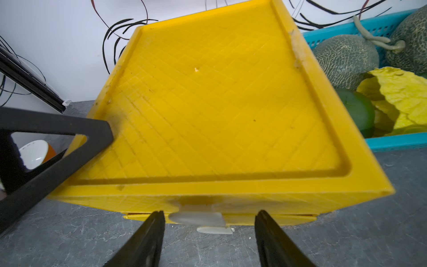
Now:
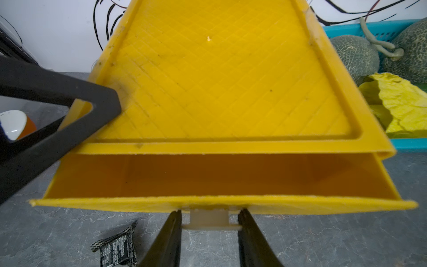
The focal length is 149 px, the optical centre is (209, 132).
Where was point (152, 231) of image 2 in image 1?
hidden
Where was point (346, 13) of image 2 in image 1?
[338, 14]
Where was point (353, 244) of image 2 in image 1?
[376, 255]
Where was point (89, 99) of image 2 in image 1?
[85, 128]
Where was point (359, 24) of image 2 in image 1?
[353, 22]
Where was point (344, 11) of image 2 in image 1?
[335, 13]
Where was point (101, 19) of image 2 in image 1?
[109, 52]
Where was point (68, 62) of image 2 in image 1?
[84, 92]
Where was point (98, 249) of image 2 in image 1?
out of view
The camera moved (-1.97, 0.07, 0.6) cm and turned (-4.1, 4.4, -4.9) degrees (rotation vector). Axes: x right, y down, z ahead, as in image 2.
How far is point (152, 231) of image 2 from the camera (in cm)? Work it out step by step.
Same point in image 1: hidden, so can't triangulate
Depth ≈ 26.2 cm
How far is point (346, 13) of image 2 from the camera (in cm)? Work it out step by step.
Same point in image 1: (338, 14)
Lens distortion: small, but non-square pixels can throw off triangulation
Depth ≈ 31.1 cm
